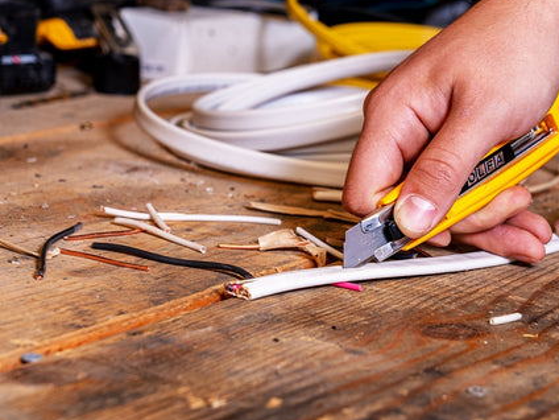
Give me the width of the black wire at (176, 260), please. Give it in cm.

0.3 centimetres

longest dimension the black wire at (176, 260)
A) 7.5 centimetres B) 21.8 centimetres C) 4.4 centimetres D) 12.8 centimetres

A)

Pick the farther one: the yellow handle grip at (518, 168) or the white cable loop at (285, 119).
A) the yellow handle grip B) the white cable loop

B)

